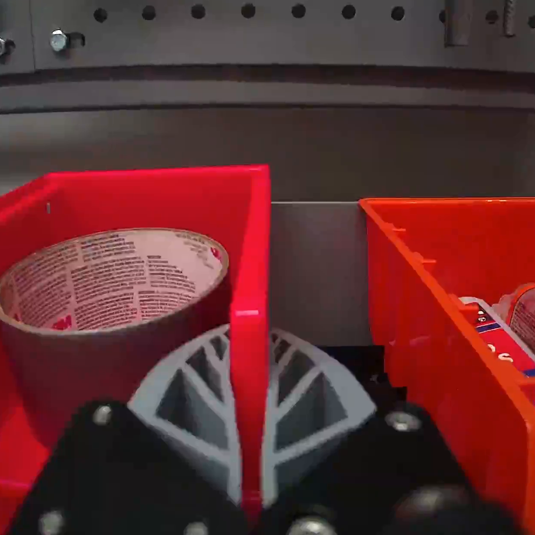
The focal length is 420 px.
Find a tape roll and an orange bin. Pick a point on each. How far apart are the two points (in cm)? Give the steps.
Tape roll: pixel (94, 308), depth: about 17.9 cm
Orange bin: pixel (474, 231), depth: about 20.0 cm
Difference in the image plane: about 18.1 cm
Depth difference = 20.0 - 17.9 = 2.1 cm
Distance = sqrt(difference in the image plane^2 + depth difference^2) = sqrt(18.1^2 + 2.1^2) = 18.2 cm
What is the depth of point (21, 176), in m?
0.342
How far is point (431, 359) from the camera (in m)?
0.124
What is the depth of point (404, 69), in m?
0.216
